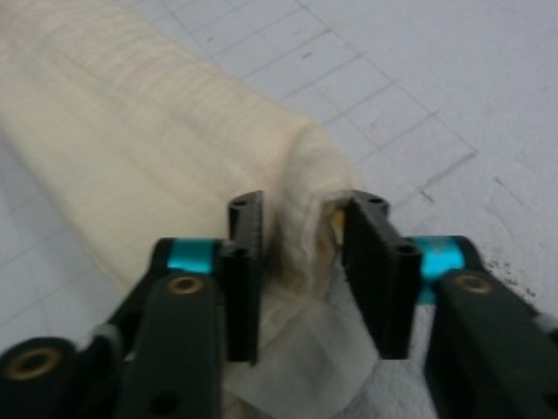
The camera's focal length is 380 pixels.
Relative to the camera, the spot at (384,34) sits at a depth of 154 millimetres.
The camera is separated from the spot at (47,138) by 136 millimetres.
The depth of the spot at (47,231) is 128 millimetres.
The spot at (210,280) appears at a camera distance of 68 millimetres.
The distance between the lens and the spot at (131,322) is 64 millimetres.
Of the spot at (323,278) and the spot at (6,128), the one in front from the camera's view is the spot at (323,278).
